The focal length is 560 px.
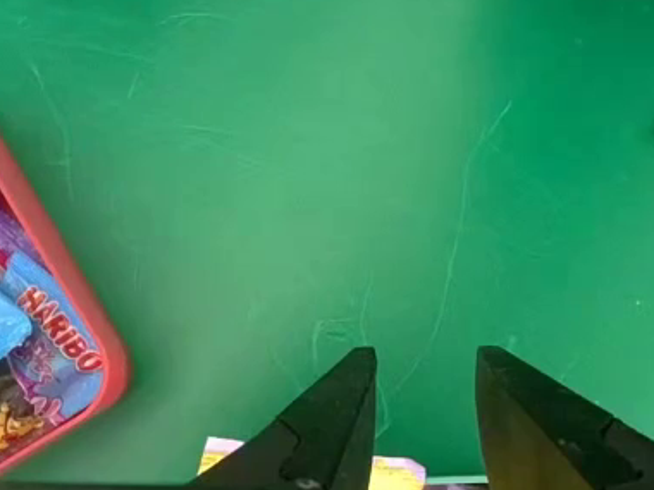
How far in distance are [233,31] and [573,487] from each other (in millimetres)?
286

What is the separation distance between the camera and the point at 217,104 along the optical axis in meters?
0.289

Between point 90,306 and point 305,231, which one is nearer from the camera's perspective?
point 90,306

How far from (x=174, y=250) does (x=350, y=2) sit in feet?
0.535

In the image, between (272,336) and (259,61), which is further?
(259,61)

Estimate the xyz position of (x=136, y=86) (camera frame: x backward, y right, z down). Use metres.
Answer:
(-0.288, -0.095, -0.079)

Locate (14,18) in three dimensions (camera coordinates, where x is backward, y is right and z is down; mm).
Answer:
(-292, -157, -114)

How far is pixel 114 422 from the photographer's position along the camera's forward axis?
0.824 feet

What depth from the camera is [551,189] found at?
29.1 centimetres

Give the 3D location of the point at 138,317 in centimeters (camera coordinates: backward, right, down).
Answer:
(-26.2, -8.7, 3.4)

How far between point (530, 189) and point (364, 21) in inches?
5.01

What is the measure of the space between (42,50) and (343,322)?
0.666 feet

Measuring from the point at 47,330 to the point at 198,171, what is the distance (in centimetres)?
10.1

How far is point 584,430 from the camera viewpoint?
0.220 feet

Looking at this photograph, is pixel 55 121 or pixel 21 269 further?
pixel 55 121

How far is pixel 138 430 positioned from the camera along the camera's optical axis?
25.1cm

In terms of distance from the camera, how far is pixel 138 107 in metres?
0.286

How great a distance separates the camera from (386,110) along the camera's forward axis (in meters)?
0.295

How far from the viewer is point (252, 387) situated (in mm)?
258

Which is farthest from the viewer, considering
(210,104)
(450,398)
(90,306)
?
(210,104)

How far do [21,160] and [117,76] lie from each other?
0.204ft

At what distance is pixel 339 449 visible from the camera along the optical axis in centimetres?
6.3

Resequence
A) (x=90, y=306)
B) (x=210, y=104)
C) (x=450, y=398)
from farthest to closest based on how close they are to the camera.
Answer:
(x=210, y=104), (x=450, y=398), (x=90, y=306)
